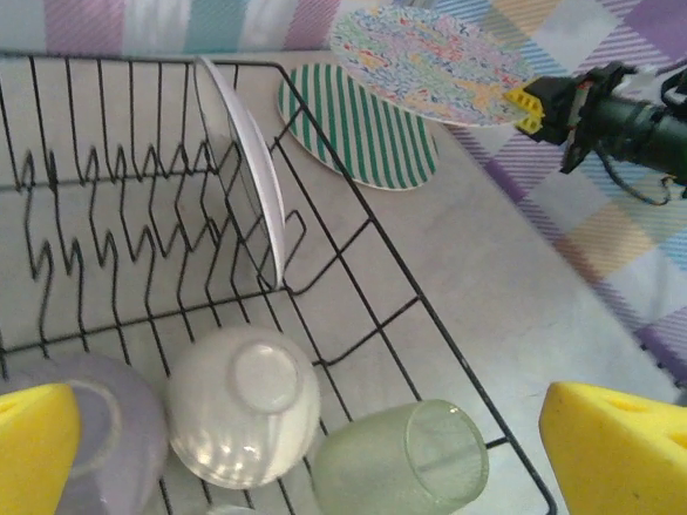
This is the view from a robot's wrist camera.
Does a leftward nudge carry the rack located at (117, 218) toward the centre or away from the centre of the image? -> away from the centre
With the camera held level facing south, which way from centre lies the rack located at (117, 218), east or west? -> east
